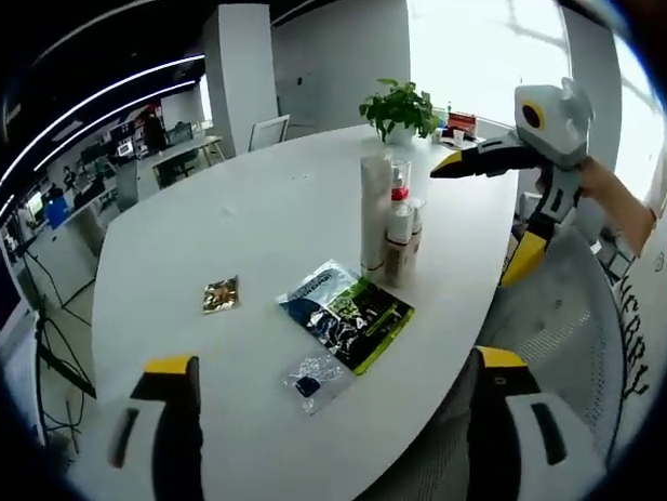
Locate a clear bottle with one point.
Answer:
[399,174]

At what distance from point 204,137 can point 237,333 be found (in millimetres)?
3004

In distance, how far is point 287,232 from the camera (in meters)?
0.454

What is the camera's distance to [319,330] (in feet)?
0.902

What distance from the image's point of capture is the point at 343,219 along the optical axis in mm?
478

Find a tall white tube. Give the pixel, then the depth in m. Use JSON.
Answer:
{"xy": [374, 211], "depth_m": 0.254}

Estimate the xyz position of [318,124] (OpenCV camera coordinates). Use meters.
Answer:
(-0.222, -1.814, 2.948)

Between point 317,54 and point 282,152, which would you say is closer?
point 282,152

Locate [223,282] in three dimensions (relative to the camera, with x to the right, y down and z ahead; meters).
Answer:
(-0.185, 0.054, 0.349)

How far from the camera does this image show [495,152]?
0.590ft

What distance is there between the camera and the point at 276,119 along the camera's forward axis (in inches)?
47.19

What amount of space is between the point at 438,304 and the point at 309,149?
90.3cm

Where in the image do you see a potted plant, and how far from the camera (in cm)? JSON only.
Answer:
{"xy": [399, 108], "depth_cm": 83.7}

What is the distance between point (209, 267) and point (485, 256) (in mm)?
516

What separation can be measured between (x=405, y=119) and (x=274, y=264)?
2.890 ft

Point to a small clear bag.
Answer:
(311, 377)

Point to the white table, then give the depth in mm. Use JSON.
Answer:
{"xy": [201, 239], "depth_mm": 457}

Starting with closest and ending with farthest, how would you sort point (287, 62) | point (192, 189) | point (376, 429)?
1. point (376, 429)
2. point (192, 189)
3. point (287, 62)

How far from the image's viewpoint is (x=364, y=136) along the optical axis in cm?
116.8

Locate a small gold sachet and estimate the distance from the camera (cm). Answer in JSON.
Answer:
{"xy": [219, 294], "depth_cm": 32.9}

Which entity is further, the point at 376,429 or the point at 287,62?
the point at 287,62

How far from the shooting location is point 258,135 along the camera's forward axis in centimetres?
113.4

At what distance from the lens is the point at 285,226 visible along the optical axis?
46.8 centimetres
